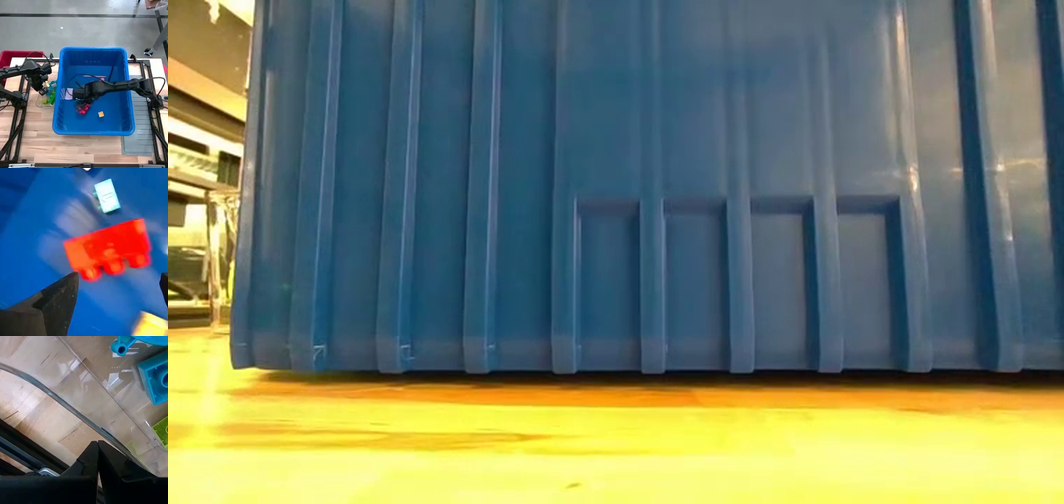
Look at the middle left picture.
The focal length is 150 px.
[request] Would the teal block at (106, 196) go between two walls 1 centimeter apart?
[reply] Nope.
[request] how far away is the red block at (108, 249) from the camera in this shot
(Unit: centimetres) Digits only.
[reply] 18.1
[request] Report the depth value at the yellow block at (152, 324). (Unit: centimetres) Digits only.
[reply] 20.9
